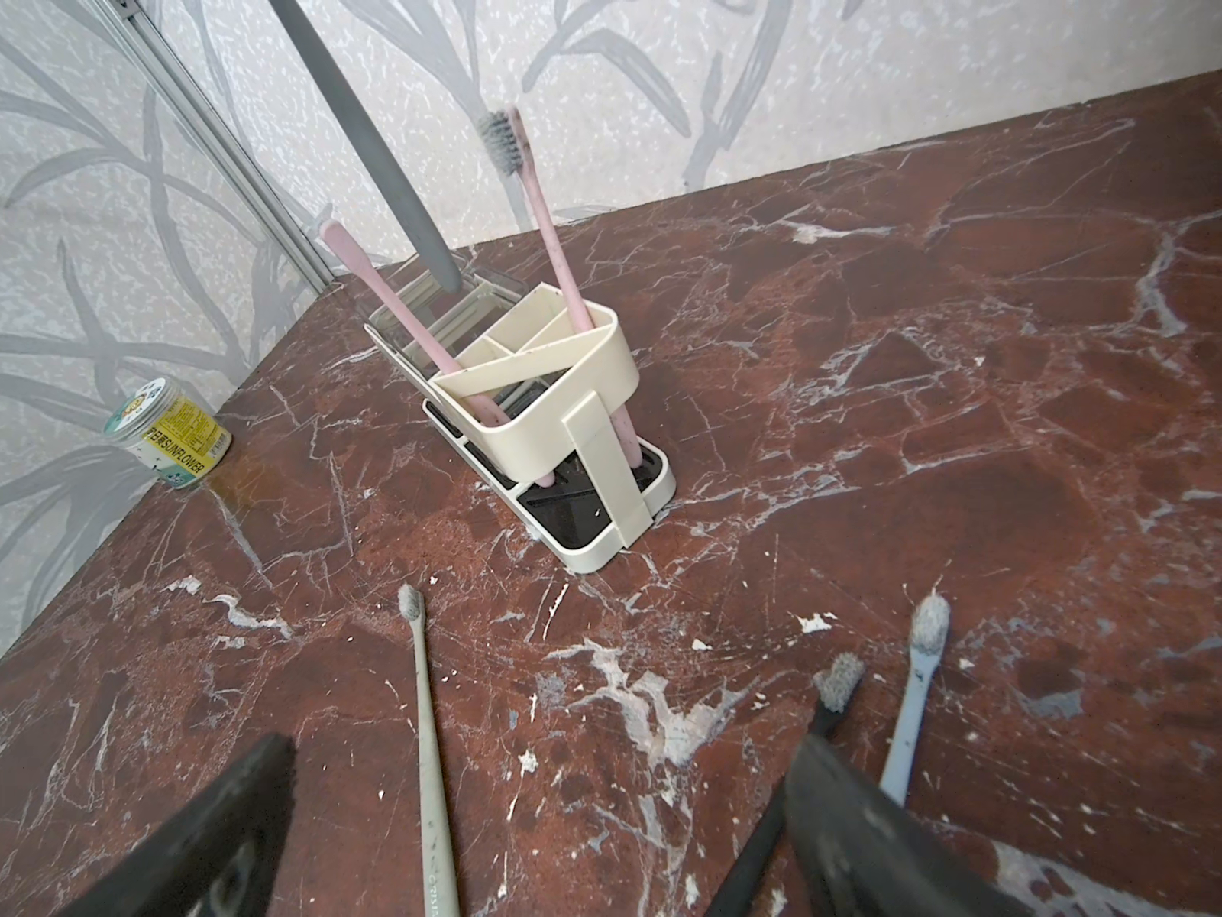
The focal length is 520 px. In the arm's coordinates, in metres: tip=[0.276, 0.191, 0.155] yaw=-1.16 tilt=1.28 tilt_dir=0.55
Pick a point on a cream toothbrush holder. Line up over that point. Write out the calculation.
Cream toothbrush holder: pixel (576, 510)
Spot straight below the gripper: (702, 885)
Gap right in the picture ≈ -0.035 m
Gap up in the picture ≈ 0.167 m
Picture right, in the arm's axes = (cos(yaw), sin(yaw)) = (cos(-1.16), sin(-1.16)) = (0.399, -0.917)
Picture up, in the arm's axes = (-sin(yaw), cos(yaw)) = (0.917, 0.399)
Move = gap right * picture right + gap up * picture up = -0.035 * (0.399, -0.917) + 0.167 * (0.917, 0.399) = (0.139, 0.099) m
Goal = tip + move = (0.276, 0.191) + (0.139, 0.099) = (0.415, 0.290) m
Distance to move = sqrt(0.139^2 + 0.099^2) = 0.171 m
Lined up to begin with (within 0.02 m)? 0.171 >= 0.02, so no
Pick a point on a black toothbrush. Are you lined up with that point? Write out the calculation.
Black toothbrush: pixel (835, 682)
Spot straight below the gripper: (702, 885)
Gap right in the picture ≈ 0.066 m
Gap up in the picture ≈ 0.054 m
Picture right, in the arm's axes = (cos(yaw), sin(yaw)) = (cos(-1.16), sin(-1.16)) = (0.399, -0.917)
Picture up, in the arm's axes = (-sin(yaw), cos(yaw)) = (0.917, 0.399)
Move = gap right * picture right + gap up * picture up = 0.066 * (0.399, -0.917) + 0.054 * (0.917, 0.399) = (0.076, -0.039) m
Goal = tip + move = (0.276, 0.191) + (0.076, -0.039) = (0.352, 0.152) m
Distance to move = sqrt(0.076^2 + (-0.039)^2) = 0.085 m
Lined up (within 0.02 m)? 0.085 >= 0.02, so no
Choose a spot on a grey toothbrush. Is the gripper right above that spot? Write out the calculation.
Grey toothbrush: pixel (438, 861)
Spot straight below the gripper: (702, 885)
Gap right in the picture ≈ -0.109 m
Gap up in the picture ≈ 0.012 m
Picture right, in the arm's axes = (cos(yaw), sin(yaw)) = (cos(-1.16), sin(-1.16)) = (0.399, -0.917)
Picture up, in the arm's axes = (-sin(yaw), cos(yaw)) = (0.917, 0.399)
Move = gap right * picture right + gap up * picture up = -0.109 * (0.399, -0.917) + 0.012 * (0.917, 0.399) = (-0.032, 0.105) m
Goal = tip + move = (0.276, 0.191) + (-0.032, 0.105) = (0.244, 0.296) m
Distance to move = sqrt((-0.032)^2 + 0.105^2) = 0.110 m
Lined up (within 0.02 m)? 0.110 >= 0.02, so no
